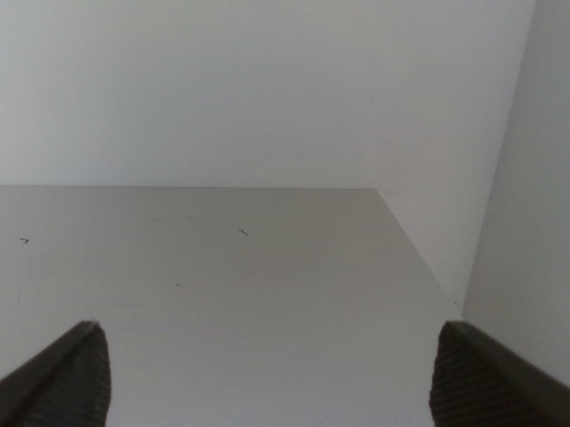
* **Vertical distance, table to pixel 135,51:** 16.5 centimeters
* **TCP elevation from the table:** 17.4 centimeters
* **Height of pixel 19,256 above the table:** 0.0 centimeters
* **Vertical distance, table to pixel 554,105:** 13.0 centimeters
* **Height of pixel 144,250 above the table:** 0.0 centimeters
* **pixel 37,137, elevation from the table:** 6.6 centimeters
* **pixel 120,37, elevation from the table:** 18.1 centimeters
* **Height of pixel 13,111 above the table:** 9.7 centimeters
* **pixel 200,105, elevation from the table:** 10.7 centimeters
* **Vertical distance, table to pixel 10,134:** 6.9 centimeters
